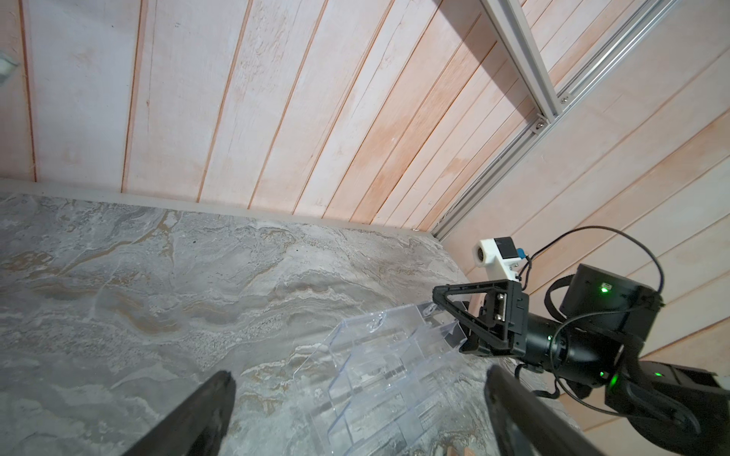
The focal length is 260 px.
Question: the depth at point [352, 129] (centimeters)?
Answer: The depth is 39.3 centimeters.

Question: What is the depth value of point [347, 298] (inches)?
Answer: The depth is 14.0 inches.

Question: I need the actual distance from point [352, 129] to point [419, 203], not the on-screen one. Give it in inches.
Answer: Best guess: 11.6 inches.

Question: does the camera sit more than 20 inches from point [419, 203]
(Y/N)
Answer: Y

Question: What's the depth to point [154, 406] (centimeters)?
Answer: Around 18.0 centimeters.

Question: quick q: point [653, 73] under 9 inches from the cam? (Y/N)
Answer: N

